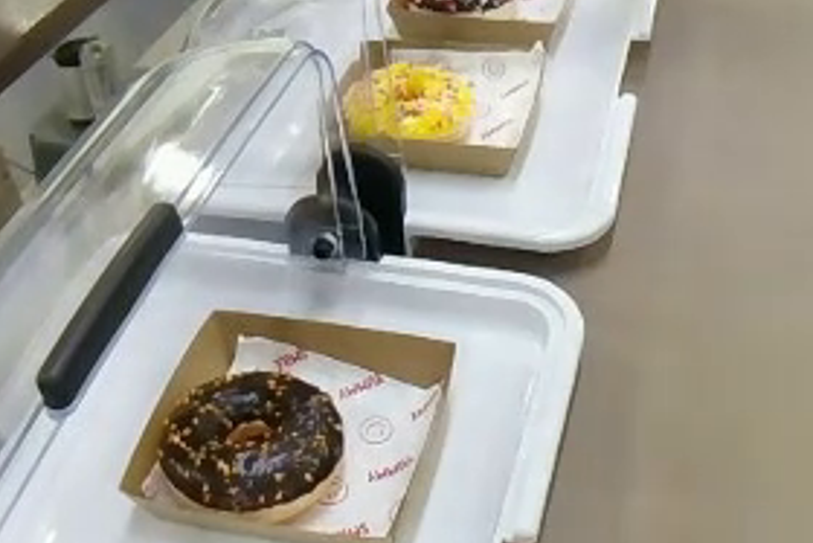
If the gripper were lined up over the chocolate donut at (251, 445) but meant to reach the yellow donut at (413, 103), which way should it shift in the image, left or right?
right

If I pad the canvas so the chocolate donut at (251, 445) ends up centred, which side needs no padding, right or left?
right

